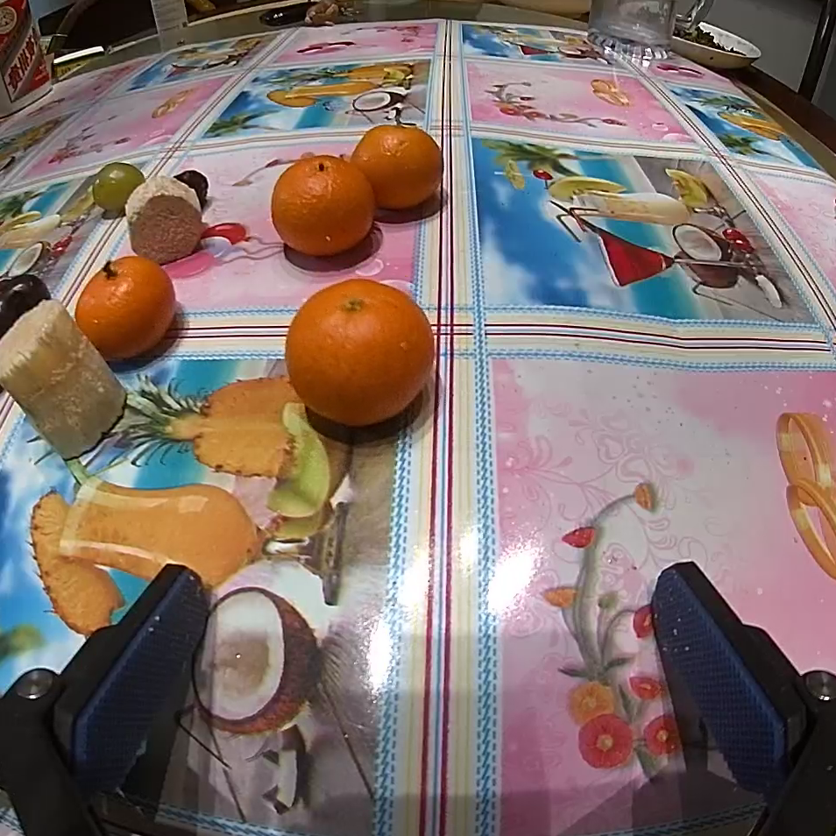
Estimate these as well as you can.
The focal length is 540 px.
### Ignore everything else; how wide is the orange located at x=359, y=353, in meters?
0.036 meters

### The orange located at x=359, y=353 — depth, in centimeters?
11.8 centimeters

